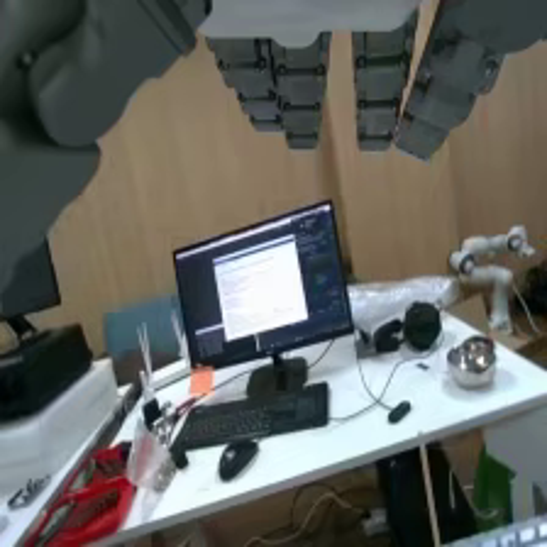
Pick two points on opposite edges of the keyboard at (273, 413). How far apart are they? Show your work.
Physical size: about 43.9 cm
Endpoints: (181, 431), (327, 403)
Size in pixels = sqrt((327 - 181)^2 + (431 - 403)^2) = 149 px
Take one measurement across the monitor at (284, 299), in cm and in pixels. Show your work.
Physical size: about 53.8 cm
Endpoints: (185, 316), (346, 289)
Size in pixels = sqrt((346 - 185)^2 + (316 - 289)^2) = 163 px
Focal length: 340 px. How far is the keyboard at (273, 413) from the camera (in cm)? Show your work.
Depth = focal length * physical size / size in pixels = 340 * 43.9 / 149 = 100.2 cm
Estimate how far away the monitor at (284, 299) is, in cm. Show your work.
Depth = focal length * physical size / size in pixels = 340 * 53.8 / 163 = 112.2 cm
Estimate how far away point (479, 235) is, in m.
2.775
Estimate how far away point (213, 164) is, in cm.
275.4
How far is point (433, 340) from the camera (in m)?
1.019
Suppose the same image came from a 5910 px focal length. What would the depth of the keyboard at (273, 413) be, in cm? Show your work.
Depth = focal length * physical size / size in pixels = 5910 * 43.9 / 149 = 1741.3 cm
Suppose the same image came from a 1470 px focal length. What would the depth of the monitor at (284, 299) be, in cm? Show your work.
Depth = focal length * physical size / size in pixels = 1470 * 53.8 / 163 = 485.2 cm
